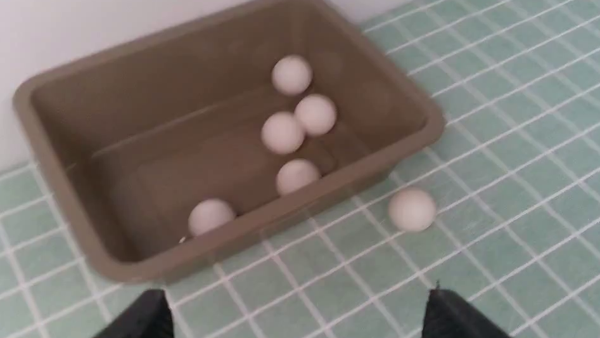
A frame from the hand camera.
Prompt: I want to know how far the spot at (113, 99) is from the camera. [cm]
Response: The spot at (113, 99) sits about 50.5 centimeters away.

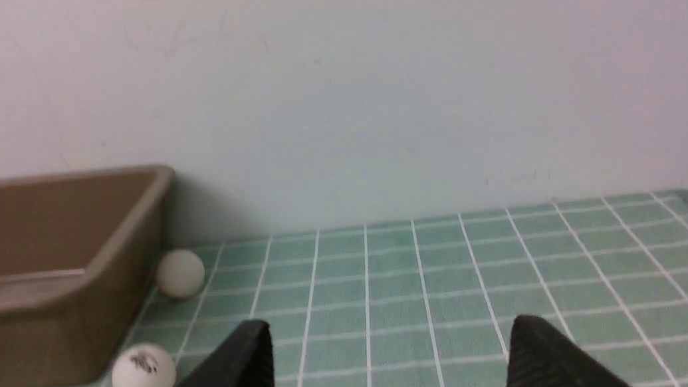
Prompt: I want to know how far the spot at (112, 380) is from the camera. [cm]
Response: The spot at (112, 380) sits about 40.1 centimeters away.

